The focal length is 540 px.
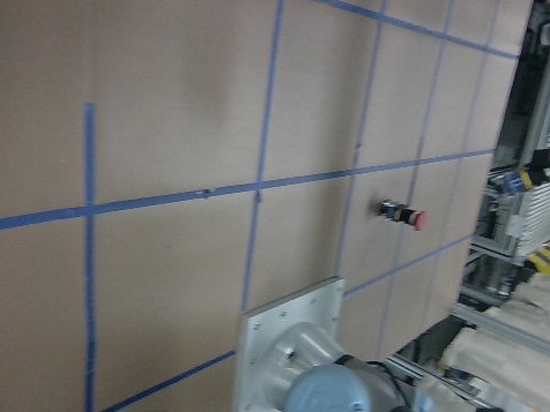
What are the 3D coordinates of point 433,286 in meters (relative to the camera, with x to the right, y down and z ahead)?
(0.414, 0.211, 1.386)

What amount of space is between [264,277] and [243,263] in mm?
61

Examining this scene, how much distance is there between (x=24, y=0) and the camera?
0.416 m

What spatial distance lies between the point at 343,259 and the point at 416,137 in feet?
0.923

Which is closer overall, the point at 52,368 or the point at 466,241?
the point at 52,368

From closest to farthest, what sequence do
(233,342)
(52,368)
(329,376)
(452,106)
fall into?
(52,368)
(329,376)
(233,342)
(452,106)

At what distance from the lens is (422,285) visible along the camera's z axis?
1312mm

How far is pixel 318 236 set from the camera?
33.73 inches

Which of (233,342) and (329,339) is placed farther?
(329,339)

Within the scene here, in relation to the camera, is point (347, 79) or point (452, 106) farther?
point (452, 106)

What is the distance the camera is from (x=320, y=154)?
2.602 ft

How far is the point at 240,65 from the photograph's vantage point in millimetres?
614

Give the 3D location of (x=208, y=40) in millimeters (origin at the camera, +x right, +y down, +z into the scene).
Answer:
(-69, -172, 567)

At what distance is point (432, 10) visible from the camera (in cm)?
92.8

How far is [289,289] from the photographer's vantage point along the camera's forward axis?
33.00 inches

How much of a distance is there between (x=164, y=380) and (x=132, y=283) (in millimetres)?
164

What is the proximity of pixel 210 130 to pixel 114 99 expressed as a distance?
131 mm

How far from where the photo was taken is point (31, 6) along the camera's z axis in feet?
1.381

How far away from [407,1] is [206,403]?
2.241ft

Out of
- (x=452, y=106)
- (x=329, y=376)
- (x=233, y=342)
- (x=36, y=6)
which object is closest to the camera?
(x=36, y=6)

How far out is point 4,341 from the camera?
1.584 feet

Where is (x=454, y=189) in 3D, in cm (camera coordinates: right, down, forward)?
(43.1, -3.9, 128.9)

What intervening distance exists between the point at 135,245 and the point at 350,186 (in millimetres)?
429
